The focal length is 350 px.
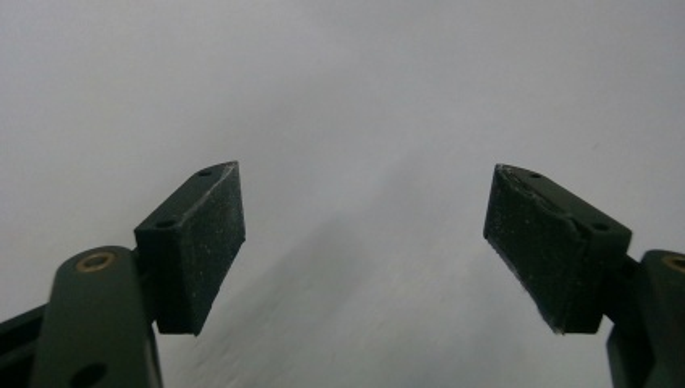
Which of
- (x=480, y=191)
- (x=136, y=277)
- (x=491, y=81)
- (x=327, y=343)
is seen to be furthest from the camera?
(x=491, y=81)

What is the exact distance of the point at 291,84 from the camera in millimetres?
180

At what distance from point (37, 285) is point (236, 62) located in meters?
0.13

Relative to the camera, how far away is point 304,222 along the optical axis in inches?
5.86

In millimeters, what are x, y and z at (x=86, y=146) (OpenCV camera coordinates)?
(-119, -22, 162)

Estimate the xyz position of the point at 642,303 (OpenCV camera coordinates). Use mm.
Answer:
(54, 20, 63)

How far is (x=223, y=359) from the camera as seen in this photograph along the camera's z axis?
4.93 inches

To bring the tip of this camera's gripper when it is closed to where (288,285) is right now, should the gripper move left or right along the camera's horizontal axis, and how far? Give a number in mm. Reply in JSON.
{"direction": "left", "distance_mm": 26}

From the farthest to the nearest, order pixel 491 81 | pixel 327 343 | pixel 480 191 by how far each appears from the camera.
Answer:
pixel 491 81 > pixel 480 191 > pixel 327 343

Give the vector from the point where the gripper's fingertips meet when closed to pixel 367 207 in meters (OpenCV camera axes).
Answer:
(0.006, 0.010, 0.045)

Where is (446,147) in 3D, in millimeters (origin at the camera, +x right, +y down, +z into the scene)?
(49, -22, 167)

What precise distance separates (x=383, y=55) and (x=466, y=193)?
0.286 ft

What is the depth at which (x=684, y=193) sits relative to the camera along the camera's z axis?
160 millimetres

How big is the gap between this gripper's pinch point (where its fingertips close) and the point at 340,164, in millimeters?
55

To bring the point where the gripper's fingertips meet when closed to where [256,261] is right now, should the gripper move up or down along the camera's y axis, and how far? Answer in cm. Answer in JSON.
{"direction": "down", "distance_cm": 3.2}

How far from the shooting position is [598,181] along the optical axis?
0.529ft

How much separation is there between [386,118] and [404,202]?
0.04 metres

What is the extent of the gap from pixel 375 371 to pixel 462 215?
0.07 meters

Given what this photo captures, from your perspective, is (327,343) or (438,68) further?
(438,68)

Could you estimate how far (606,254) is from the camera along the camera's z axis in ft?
0.23

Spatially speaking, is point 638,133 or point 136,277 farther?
point 638,133

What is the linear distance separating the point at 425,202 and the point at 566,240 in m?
0.08

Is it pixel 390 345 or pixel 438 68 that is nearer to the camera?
pixel 390 345

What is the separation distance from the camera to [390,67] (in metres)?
0.19

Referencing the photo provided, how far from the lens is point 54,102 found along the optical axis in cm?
17.2

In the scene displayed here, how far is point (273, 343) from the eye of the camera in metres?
0.13

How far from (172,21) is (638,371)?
0.787 ft
